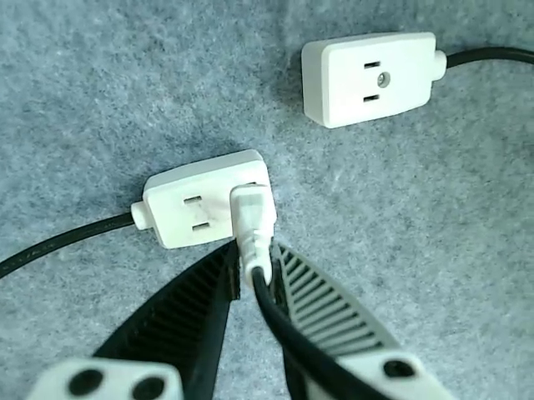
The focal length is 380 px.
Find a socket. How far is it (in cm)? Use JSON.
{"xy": [188, 208], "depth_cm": 14.7}
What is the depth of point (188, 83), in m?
0.147
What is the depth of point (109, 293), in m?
0.178
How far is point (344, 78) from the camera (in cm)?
13.6
